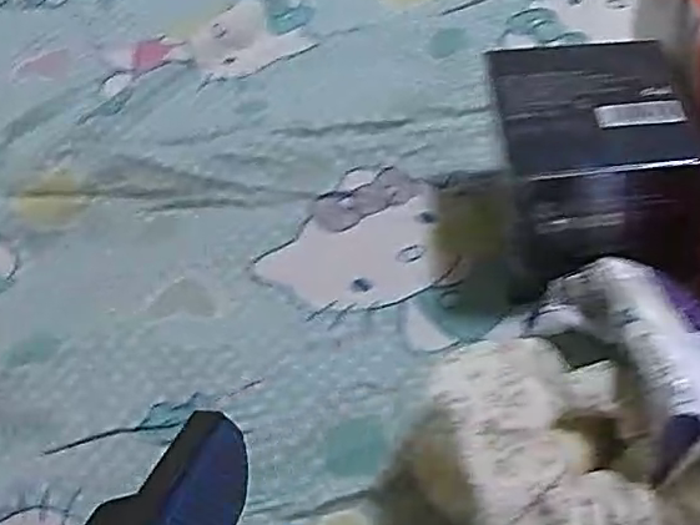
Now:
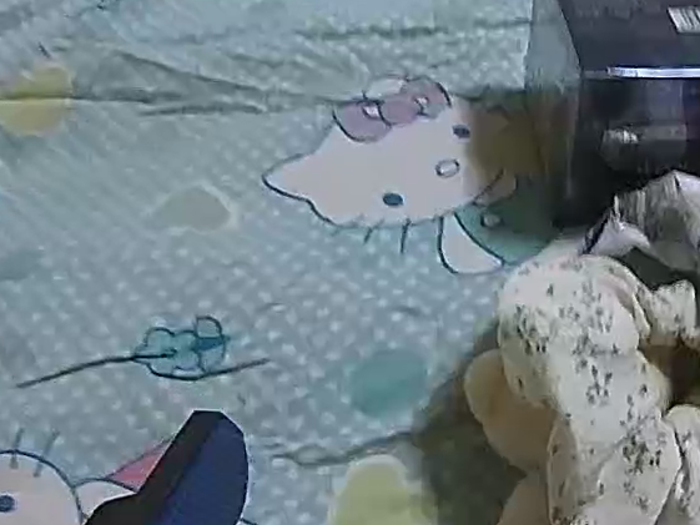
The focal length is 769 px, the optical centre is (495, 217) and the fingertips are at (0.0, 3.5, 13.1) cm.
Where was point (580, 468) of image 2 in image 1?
out of view
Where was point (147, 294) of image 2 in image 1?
[151, 374]
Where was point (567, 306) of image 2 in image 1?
[488, 389]
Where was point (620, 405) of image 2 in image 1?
[528, 476]
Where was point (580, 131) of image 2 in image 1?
[524, 220]
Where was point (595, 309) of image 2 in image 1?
[515, 391]
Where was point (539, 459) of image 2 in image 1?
[469, 517]
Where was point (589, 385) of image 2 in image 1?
[498, 460]
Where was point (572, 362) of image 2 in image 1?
[483, 441]
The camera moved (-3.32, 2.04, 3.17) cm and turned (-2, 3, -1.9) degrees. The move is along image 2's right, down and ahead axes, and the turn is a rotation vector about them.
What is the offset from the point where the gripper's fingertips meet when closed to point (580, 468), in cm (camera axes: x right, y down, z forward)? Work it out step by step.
Match in image 1: out of view, so can't triangulate
Estimated depth ~ 16.7 cm
Right of the camera ~ 1.9 cm
Down from the camera ~ 5.7 cm
From the fingertips = (right, down, depth) - fingertips = (1.9, 5.7, 16.7) - (0.0, 3.5, 13.1) = (1.9, 2.2, 3.6) cm
Between the fingers? no
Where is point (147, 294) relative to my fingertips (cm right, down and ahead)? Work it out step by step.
Match in image 1: (151, 374)
Lens distortion: too large to triangulate
Estimated depth ~ 22.1 cm
Right of the camera ~ -10.8 cm
Down from the camera ~ 2.4 cm
From the fingertips = (right, down, depth) - fingertips = (-10.8, 2.4, 22.1) - (0.0, 3.5, 13.1) = (-10.8, -1.1, 9.0) cm
Between the fingers? no
